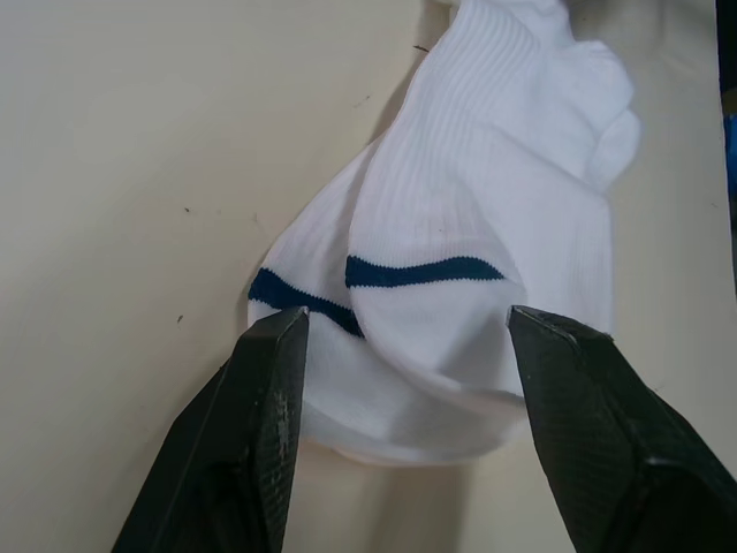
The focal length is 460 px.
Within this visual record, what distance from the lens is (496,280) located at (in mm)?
113

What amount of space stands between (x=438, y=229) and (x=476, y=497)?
0.067 meters

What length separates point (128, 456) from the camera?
0.092 m

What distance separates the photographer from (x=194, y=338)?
10.8cm

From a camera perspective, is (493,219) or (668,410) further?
(493,219)

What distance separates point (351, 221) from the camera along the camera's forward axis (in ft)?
0.367

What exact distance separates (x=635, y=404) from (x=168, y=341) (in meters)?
0.094

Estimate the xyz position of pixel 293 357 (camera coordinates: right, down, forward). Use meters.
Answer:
(-0.014, 0.015, 0.081)

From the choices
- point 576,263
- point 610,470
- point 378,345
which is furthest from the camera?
point 576,263

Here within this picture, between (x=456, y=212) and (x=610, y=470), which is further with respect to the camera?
(x=456, y=212)

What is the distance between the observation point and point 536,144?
0.154m

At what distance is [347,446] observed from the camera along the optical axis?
10.2 cm

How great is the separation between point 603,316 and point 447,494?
6.6 cm

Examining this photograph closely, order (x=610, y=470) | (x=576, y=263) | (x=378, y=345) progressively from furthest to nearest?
(x=576, y=263)
(x=378, y=345)
(x=610, y=470)

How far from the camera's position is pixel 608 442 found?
0.062 metres

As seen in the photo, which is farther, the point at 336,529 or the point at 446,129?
the point at 446,129

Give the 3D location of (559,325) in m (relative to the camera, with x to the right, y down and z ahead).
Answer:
(0.034, 0.009, 0.081)

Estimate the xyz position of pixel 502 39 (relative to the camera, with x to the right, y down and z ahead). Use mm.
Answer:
(45, -80, 154)

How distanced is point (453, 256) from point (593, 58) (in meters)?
0.138

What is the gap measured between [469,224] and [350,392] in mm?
56

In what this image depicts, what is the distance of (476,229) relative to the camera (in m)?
0.121

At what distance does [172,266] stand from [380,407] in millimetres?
64

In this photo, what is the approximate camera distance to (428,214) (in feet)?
0.391
